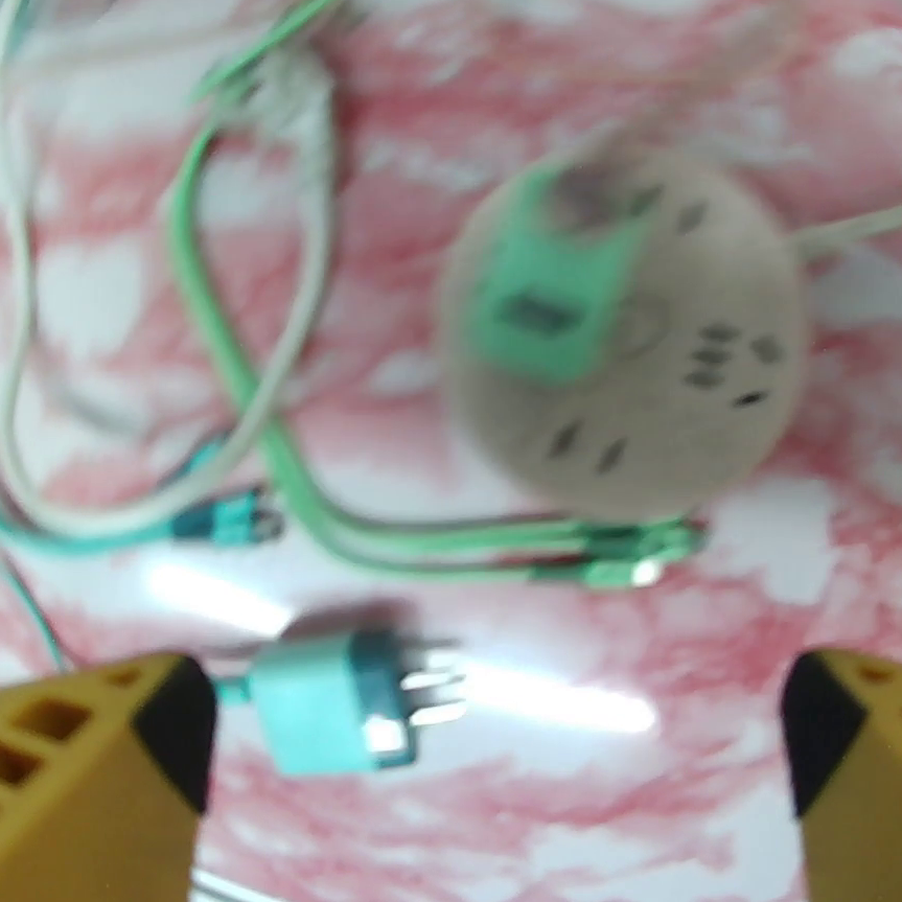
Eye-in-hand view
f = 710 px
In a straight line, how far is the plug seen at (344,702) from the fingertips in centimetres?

Around 11 cm to the plug seen at (344,702).

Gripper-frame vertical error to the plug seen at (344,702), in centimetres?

The gripper should go 8 cm down.

